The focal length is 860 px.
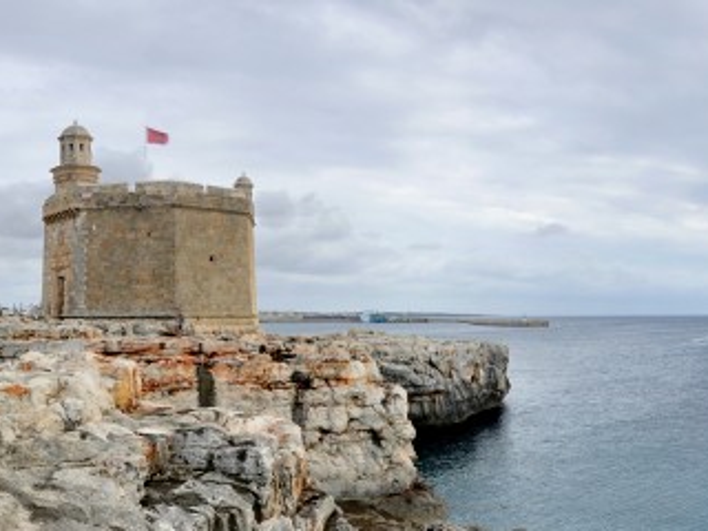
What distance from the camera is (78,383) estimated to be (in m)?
12.6

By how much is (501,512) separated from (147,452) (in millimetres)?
21367

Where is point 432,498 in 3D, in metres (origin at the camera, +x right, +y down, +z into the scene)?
(2.44, 7.23, 26.55)

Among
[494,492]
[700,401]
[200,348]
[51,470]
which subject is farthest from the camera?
[700,401]

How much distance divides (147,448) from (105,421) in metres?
1.64

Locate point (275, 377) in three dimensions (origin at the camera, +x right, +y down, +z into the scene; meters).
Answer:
(-2.13, 3.07, 24.06)

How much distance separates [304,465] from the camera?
549 inches

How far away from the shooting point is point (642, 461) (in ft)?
121

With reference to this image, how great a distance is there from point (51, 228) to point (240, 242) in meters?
7.48

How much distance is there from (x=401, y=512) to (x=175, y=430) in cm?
1450

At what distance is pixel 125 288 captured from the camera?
32.2 meters

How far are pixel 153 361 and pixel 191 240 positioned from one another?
1212cm

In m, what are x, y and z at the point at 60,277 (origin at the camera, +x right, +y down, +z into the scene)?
(-11.15, 0.47, 34.44)

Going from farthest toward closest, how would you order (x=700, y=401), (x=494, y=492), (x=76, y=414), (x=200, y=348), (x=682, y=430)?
(x=700, y=401)
(x=682, y=430)
(x=494, y=492)
(x=200, y=348)
(x=76, y=414)

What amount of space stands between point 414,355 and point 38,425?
3905cm

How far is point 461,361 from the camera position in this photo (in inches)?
2085

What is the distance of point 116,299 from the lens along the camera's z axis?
32283 mm

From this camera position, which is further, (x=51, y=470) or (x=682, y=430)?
(x=682, y=430)

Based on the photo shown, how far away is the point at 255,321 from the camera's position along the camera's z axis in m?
35.3

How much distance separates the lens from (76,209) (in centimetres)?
3270

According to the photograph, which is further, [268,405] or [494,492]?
[494,492]

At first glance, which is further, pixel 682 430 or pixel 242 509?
pixel 682 430

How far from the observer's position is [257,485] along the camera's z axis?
37.2 feet
